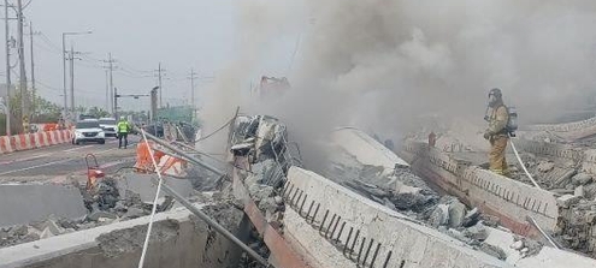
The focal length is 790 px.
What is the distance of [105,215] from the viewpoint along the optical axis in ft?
28.2

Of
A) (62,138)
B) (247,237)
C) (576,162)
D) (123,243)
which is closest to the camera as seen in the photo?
(123,243)

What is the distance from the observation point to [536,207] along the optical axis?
934 cm

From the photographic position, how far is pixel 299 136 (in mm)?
13715

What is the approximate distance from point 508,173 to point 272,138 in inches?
232

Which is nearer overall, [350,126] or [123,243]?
[123,243]

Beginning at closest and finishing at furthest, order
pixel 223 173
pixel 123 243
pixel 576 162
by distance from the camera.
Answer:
pixel 123 243 → pixel 223 173 → pixel 576 162

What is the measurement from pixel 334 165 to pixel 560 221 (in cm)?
392

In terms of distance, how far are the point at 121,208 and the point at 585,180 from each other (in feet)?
24.6

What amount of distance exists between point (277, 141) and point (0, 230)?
284 cm

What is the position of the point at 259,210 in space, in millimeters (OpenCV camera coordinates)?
(-304, 643, 6745)

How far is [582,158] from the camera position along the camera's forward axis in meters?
15.5

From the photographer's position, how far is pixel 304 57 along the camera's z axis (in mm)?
17438

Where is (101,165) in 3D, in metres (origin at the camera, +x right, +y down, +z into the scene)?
(-4.87, 0.81, 21.26)

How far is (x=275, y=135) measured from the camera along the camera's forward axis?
882cm

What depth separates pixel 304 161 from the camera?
11.4 metres

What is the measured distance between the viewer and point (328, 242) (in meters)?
5.13

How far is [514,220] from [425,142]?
7.84 meters

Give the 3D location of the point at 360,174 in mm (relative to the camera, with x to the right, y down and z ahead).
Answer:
(789, 510, 9896)

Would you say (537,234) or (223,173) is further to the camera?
(223,173)

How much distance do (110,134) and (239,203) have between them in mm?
37059

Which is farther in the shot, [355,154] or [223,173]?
[355,154]

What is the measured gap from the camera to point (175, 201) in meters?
7.99
